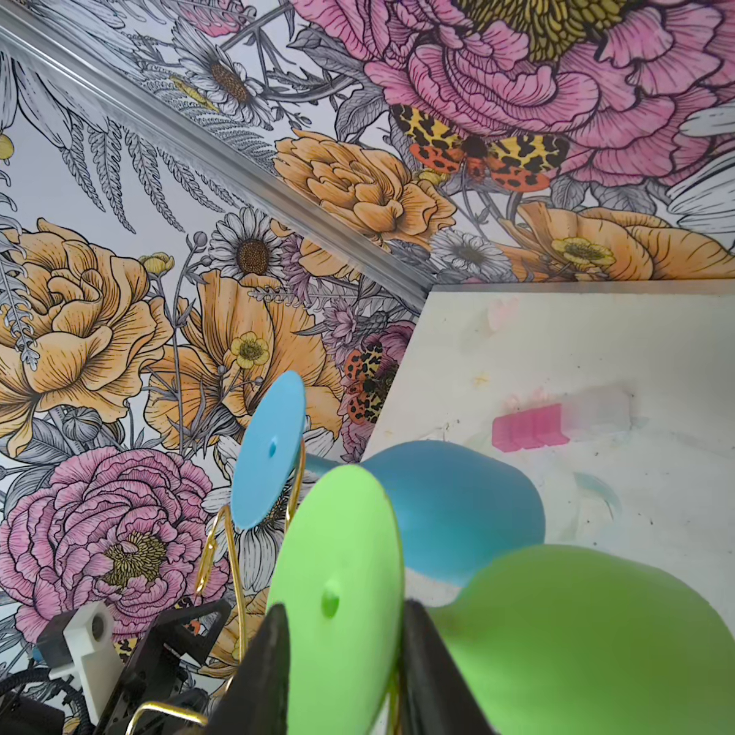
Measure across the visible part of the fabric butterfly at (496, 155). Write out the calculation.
Physical size ≈ 13.8 cm
Edge pixels: (411, 138), (557, 168)
Size in the image = √((557 − 411)² + (168 − 138)²) = 149 px
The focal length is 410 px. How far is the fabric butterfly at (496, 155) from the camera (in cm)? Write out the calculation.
Depth = focal length × physical size / size in the image = 410 × 13.8 / 149 = 38.0 cm
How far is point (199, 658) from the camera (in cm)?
43.7
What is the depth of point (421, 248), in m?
0.62
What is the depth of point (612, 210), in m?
0.37
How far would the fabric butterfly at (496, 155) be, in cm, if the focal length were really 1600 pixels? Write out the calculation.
Depth = focal length × physical size / size in the image = 1600 × 13.8 / 149 = 148.2 cm
